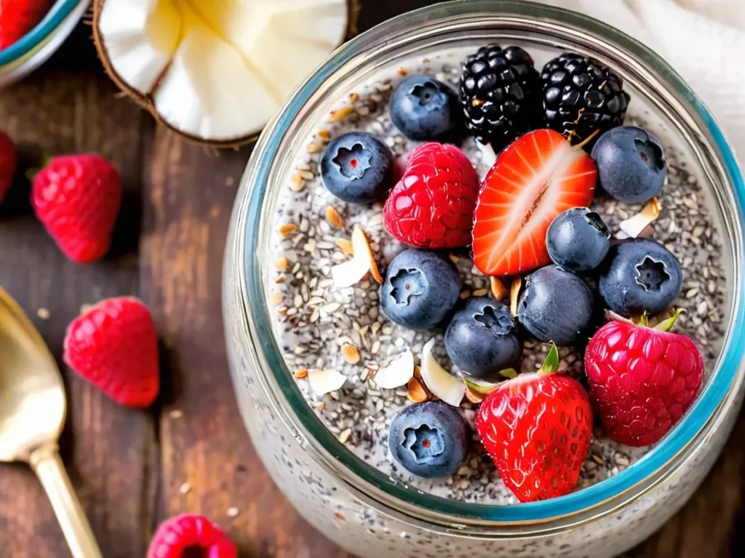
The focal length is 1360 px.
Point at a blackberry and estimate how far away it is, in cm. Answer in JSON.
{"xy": [499, 94], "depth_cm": 26.6}
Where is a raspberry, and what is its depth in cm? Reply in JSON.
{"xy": [642, 379], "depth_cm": 25.0}
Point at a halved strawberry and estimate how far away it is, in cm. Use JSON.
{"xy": [528, 200], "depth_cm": 27.0}
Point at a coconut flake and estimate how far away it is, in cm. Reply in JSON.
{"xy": [440, 378], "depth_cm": 26.7}
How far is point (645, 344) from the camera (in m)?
0.250
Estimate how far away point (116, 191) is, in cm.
34.7
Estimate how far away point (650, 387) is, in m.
0.251
